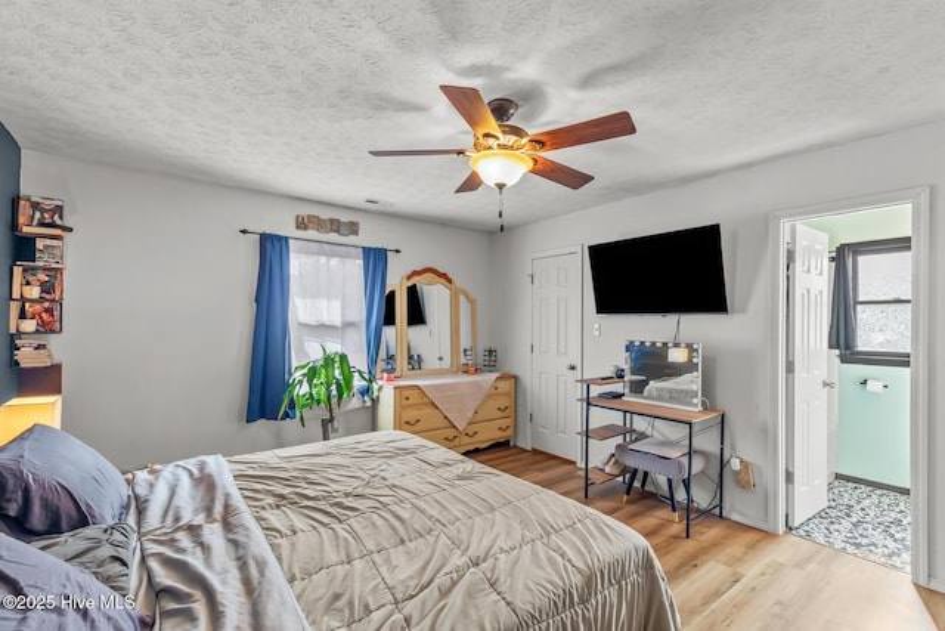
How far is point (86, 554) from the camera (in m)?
1.200
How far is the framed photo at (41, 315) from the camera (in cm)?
272.7
